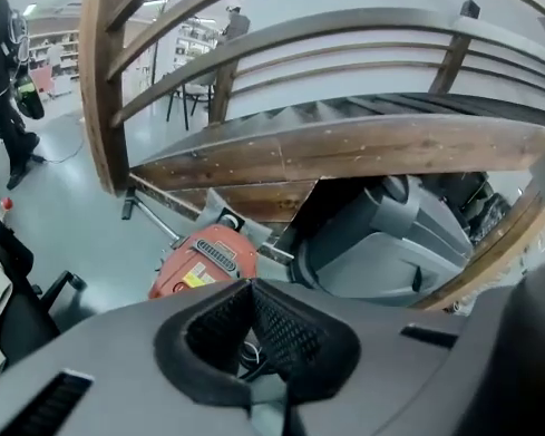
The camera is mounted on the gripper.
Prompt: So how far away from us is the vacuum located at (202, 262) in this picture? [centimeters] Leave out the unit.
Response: 38.9

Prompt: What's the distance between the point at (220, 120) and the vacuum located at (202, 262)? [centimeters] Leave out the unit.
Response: 197.7

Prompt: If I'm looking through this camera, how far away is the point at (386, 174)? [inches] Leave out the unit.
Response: 21.2

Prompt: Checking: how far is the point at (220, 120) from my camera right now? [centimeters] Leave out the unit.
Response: 180.2

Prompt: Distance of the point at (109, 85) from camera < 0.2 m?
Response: No

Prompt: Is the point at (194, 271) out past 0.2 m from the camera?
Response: Yes

